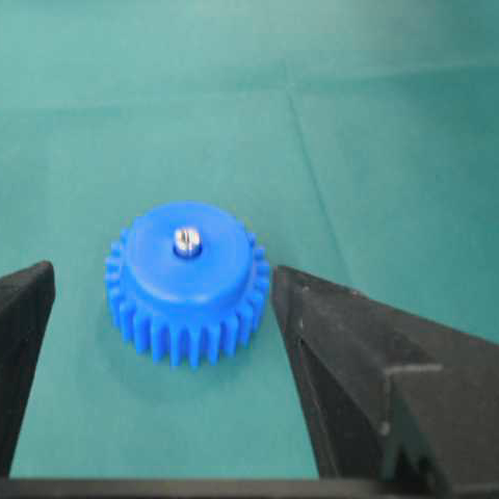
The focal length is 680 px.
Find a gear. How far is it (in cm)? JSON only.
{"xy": [186, 274], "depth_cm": 30.3}
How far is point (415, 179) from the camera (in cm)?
39.4
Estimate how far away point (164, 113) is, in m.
0.426
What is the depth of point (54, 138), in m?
0.414
